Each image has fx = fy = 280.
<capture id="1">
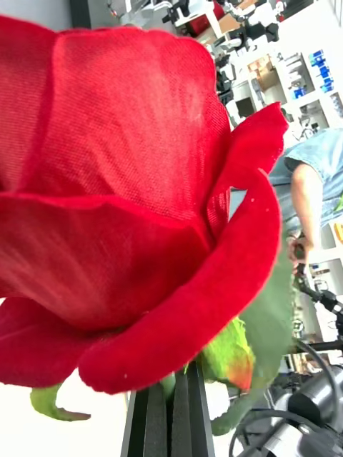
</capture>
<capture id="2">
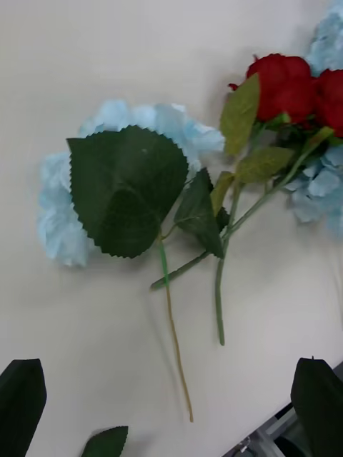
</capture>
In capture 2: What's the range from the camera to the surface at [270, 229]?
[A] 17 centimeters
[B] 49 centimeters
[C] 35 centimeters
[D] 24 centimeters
[C]
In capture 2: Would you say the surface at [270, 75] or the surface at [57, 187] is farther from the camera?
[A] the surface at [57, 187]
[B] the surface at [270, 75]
[B]
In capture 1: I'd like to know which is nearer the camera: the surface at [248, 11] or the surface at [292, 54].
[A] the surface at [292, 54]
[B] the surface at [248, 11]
[B]
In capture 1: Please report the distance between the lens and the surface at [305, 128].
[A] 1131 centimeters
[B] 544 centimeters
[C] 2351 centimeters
[B]
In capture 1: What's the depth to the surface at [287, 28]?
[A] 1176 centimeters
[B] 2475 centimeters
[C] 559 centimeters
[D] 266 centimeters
[C]
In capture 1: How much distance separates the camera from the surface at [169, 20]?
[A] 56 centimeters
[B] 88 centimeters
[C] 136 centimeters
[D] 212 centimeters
[D]
